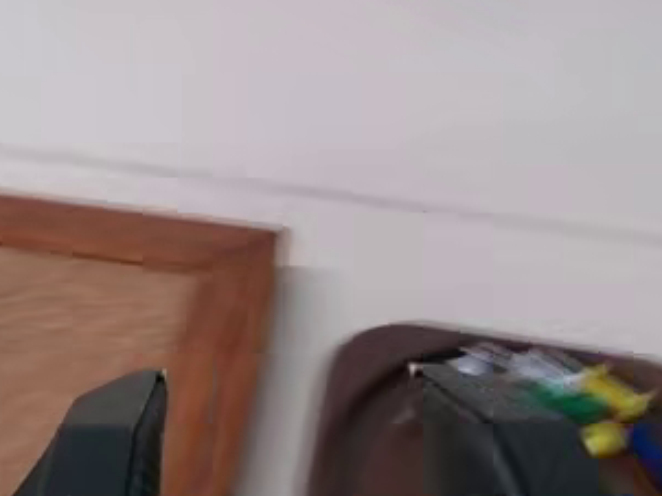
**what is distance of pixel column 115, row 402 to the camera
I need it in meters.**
I'd estimate 0.083 m.

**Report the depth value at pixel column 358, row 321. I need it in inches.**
8.3 in from the camera.

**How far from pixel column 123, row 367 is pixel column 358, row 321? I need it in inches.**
Approximately 2.4 in.

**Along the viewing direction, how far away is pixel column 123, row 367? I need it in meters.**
I'd say 0.176 m.

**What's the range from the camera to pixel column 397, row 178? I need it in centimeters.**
It's about 26.0 cm away.

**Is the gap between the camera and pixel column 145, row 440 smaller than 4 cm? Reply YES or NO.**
NO

